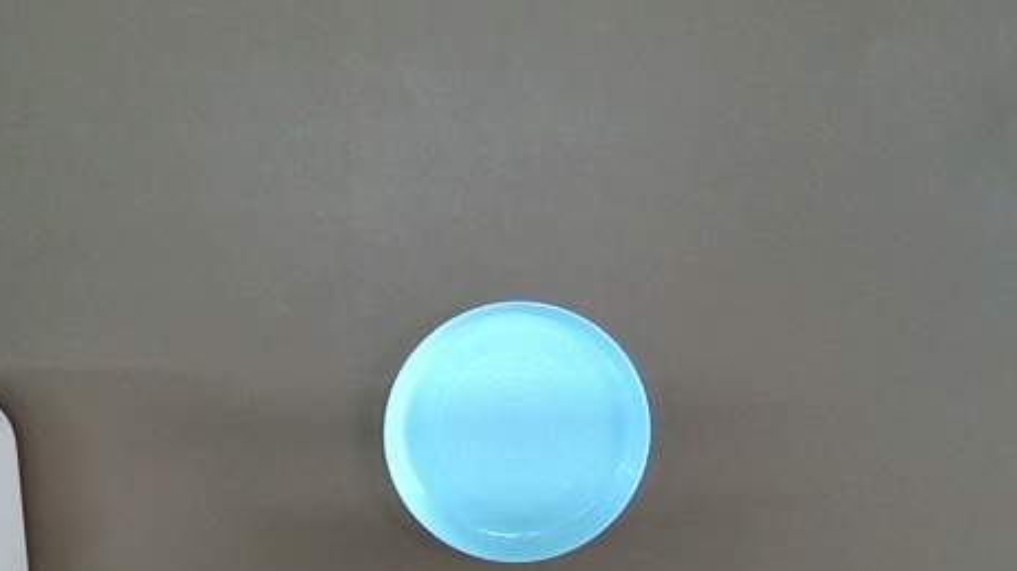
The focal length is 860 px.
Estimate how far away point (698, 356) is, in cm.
60.7
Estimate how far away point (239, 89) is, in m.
0.576
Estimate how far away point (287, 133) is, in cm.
58.0
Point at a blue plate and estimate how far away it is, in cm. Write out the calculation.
Pixel: (519, 408)
Edge pixels: (384, 432), (649, 432)
Apparent span = 649 - 384 = 265 px
Physical span ≈ 18.4 cm
Depth = focal length * physical span / apparent span = 860 * 18.4 / 265 = 59.7 cm
